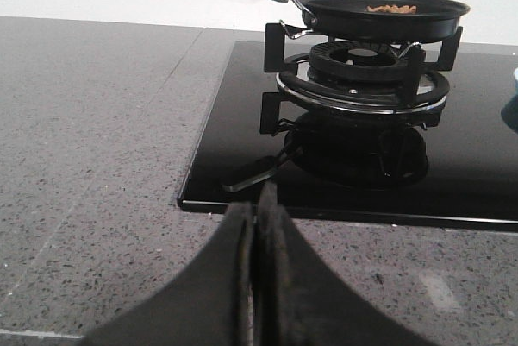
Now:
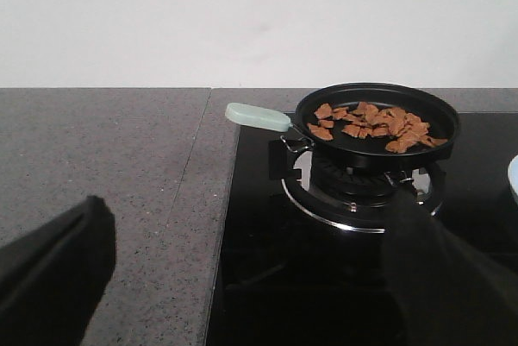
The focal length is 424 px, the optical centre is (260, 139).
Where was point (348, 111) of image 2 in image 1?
hidden
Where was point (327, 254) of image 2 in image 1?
[326, 125]
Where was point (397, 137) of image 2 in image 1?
hidden
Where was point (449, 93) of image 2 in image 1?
hidden
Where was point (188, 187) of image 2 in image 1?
[175, 81]
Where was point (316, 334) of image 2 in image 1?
[315, 173]
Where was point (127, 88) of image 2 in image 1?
[115, 22]
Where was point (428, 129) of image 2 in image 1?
hidden
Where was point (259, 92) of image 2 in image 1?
[253, 33]
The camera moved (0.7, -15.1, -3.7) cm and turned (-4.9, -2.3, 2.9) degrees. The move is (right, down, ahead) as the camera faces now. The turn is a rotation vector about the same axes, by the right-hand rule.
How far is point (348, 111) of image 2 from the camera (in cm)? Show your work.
Same point in image 1: hidden, so can't triangulate
Estimated depth ≈ 50.0 cm
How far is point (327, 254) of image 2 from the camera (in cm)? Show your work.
Same point in image 1: (326, 125)
Lens distortion: small
With the camera's turn undone = (326, 125) rotated by (4.9, 2.3, -2.9) degrees = (342, 84)
Disparity in y = 84 − 254 = -170 px
Pixels from centre = 84 − 139 = -55 px
Depth = (focal length × move down − pixels from centre × move ahead) / disparity = (424 × (-15.1) − (-55) × (-3.7)) / (-170) = (-6402.4 − 203.5) / (-170) = -6605.9 / (-170) = 38.9 cm
